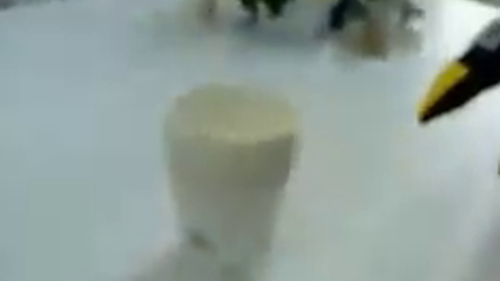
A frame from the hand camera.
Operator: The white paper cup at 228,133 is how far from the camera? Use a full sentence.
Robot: Relative to the camera, the white paper cup at 228,133 sits at a depth of 22.1 centimeters.
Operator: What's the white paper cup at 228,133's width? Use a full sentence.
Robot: The estimated width of the white paper cup at 228,133 is 6.1 centimeters.
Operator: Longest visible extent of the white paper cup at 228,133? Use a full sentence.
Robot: The longest side of the white paper cup at 228,133 is approximately 10.5 centimeters.
